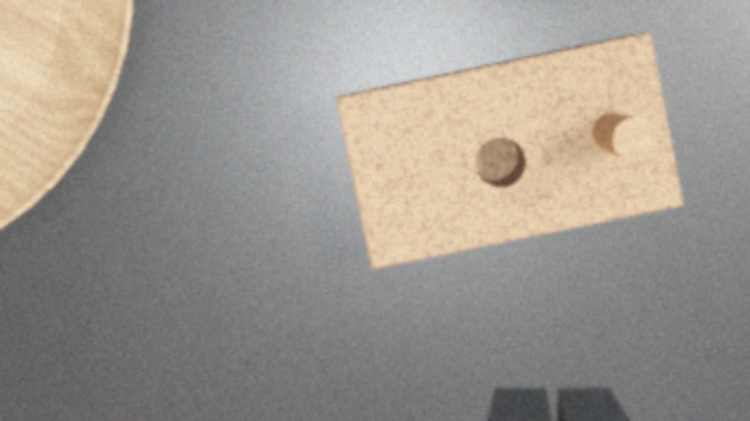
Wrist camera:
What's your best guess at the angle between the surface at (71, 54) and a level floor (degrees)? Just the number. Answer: 21
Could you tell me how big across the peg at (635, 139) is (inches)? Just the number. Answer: 0.3
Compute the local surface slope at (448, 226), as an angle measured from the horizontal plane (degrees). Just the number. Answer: 0
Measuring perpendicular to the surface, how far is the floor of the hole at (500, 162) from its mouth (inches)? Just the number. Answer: 0.7
